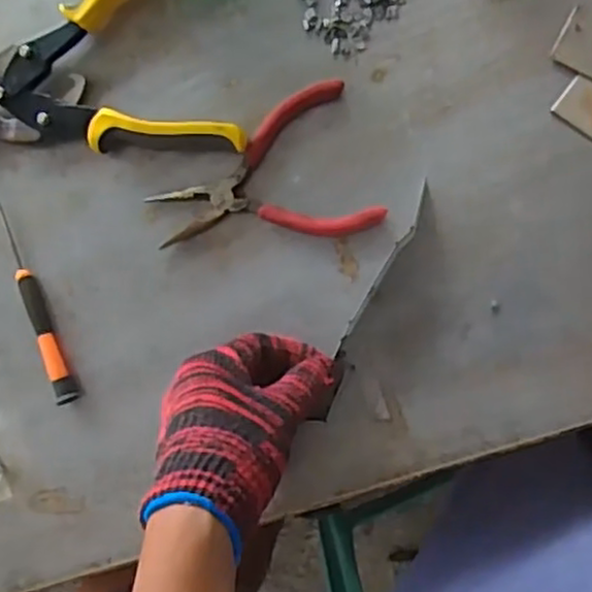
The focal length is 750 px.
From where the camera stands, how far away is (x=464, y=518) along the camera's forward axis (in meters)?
0.538

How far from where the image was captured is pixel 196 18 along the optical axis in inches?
19.96

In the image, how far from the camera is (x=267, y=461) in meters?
0.392

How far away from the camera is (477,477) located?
0.549m

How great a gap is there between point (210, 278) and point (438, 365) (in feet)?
0.527

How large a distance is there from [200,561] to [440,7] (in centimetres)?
36.7

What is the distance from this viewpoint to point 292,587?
1265 millimetres

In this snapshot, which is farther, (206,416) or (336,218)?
(336,218)

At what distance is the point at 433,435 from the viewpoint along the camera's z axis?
0.486m

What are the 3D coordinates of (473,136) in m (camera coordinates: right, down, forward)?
(0.116, -0.104, 0.482)

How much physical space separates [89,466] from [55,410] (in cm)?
4.4

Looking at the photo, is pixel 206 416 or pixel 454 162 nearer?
pixel 206 416

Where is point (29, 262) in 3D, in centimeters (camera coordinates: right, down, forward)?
(-18.5, -2.3, 51.7)

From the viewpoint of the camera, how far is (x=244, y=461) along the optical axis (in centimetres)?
38.2

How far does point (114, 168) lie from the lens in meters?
0.516

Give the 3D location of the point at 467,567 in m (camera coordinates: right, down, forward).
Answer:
(0.117, 0.185, 0.519)

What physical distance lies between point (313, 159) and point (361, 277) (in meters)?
0.086

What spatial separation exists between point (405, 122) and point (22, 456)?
1.141ft

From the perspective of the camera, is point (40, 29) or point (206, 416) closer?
point (206, 416)

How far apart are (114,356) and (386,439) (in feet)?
0.623

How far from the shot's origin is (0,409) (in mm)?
529
